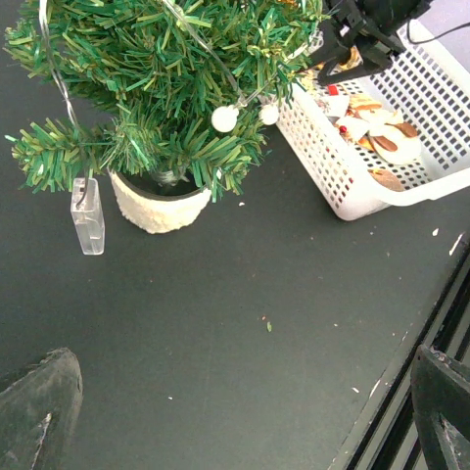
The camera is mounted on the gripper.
1. Is the white ball at [226, 115] nearer to the camera than the tree at [125, 56], or the other way round?
tree
2. Before I pick it up, is the white ball at [226, 115] wider than 3 centimetres?
no
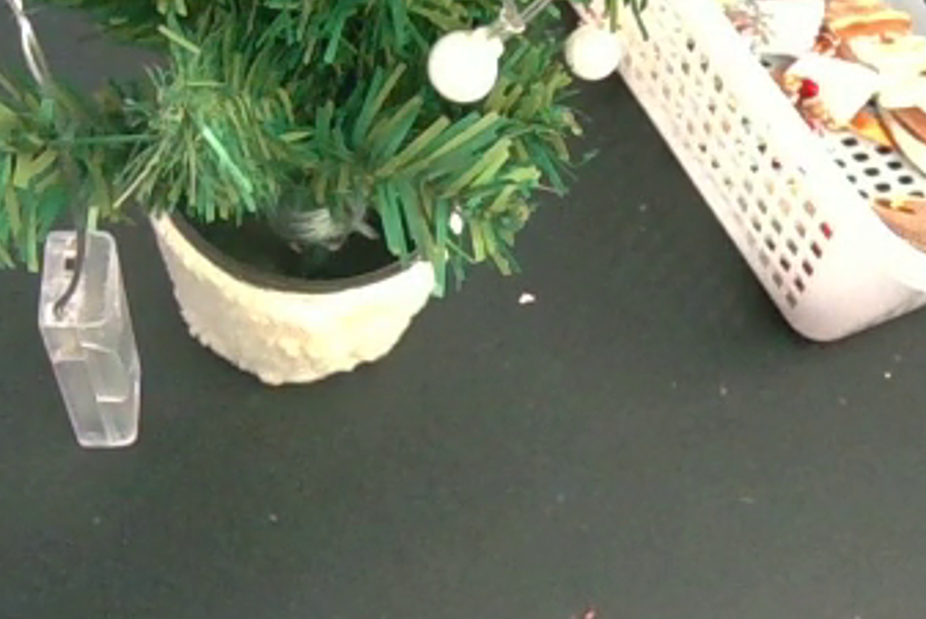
3. Is the pot at [292, 331] nearer to the camera than the white ball at [468, 56], or the other way round?
white ball
